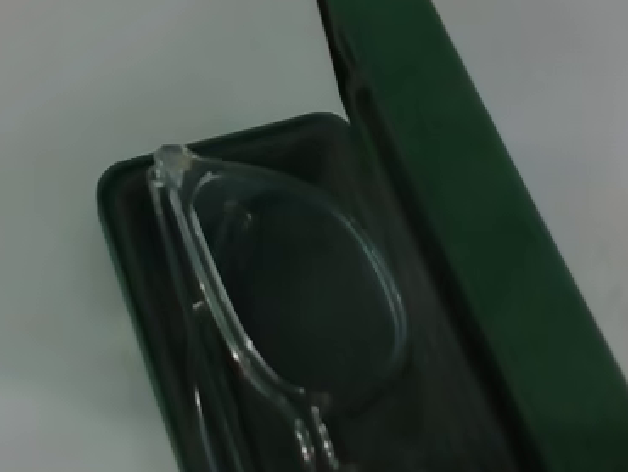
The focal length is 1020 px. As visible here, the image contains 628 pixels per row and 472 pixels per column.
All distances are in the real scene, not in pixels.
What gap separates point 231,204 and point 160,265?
0.02 meters

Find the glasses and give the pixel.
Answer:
(277, 335)

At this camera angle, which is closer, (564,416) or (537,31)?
(564,416)

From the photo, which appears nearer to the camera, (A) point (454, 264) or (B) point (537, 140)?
(A) point (454, 264)

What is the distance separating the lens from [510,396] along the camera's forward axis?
0.17 metres

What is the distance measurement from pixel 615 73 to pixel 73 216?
5.98 inches

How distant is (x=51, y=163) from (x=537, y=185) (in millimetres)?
126

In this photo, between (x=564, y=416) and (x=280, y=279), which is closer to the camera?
(x=564, y=416)

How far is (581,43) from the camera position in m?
0.30

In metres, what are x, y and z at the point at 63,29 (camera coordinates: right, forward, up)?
(-0.069, 0.283, 0.057)

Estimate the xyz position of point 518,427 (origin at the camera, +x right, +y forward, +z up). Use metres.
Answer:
(0.034, 0.171, -0.031)

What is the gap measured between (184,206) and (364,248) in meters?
0.04

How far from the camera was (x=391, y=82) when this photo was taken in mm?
188

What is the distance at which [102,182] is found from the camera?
0.812 feet

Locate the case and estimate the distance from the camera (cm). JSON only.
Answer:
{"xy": [477, 265], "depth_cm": 17.4}

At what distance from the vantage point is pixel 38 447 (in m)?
0.23

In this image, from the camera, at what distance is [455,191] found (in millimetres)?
179

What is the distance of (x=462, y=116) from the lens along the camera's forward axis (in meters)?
0.18

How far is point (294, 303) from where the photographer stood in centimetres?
23.9
